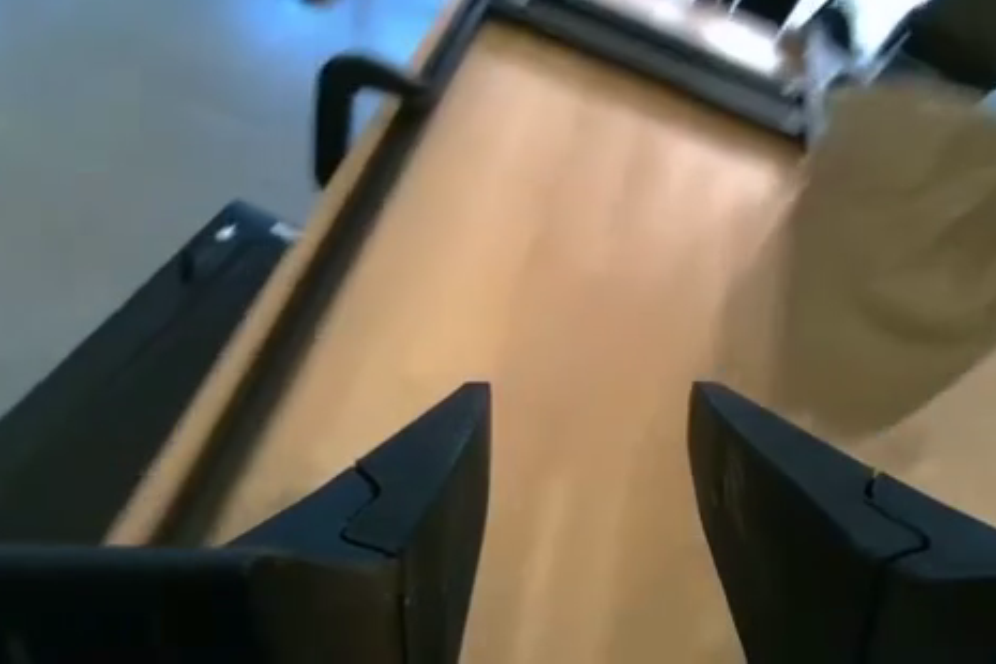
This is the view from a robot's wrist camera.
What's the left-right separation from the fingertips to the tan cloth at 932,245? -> From here, 21.2 cm to the right.
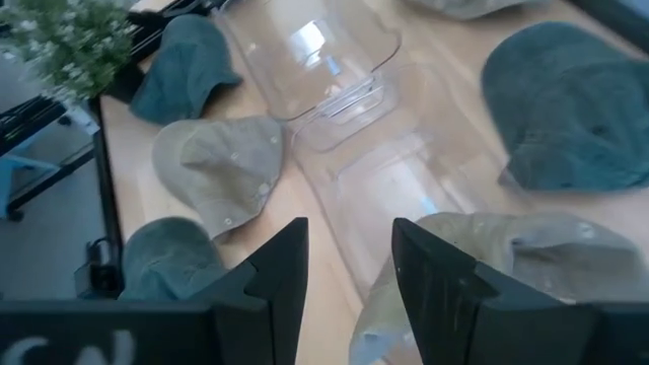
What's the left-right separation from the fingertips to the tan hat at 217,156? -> From here, 16.2 cm to the left.
